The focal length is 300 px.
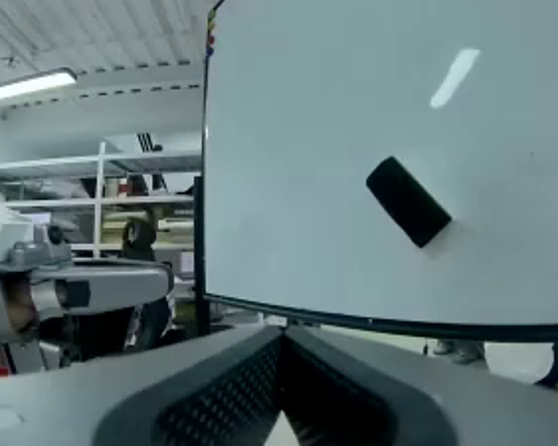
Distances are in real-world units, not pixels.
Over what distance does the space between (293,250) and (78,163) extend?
10.485 ft

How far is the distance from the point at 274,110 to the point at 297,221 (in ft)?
0.782

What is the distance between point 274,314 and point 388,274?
248 mm

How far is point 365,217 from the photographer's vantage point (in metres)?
0.415

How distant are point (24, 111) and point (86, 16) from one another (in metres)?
2.101

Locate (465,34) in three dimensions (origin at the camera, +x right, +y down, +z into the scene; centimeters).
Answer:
(23.9, -23.1, 29.2)

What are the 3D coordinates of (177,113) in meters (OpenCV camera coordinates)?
(-1.275, -1.318, 3.425)

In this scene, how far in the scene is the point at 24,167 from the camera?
2.851m

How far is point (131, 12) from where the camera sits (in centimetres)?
216.5

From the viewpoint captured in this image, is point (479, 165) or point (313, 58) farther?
point (313, 58)

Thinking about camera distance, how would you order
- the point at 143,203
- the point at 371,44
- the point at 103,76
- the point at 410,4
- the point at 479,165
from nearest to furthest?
the point at 479,165, the point at 410,4, the point at 371,44, the point at 143,203, the point at 103,76

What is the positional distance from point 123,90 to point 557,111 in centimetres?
403.5

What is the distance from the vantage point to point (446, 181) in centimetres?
32.7

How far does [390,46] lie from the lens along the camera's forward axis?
1.234ft

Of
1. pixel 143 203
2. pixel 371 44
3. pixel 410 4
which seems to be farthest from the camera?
pixel 143 203

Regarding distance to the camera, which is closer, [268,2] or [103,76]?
[268,2]

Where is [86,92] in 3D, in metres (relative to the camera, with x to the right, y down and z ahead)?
(-2.430, -1.549, 3.127)

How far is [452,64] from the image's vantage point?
0.311 m

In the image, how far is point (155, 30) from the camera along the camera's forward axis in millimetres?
2451

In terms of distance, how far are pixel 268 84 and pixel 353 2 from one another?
0.807 feet

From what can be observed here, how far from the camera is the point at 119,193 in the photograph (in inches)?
102.92

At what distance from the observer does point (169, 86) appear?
3244 millimetres

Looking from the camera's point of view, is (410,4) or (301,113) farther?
(301,113)
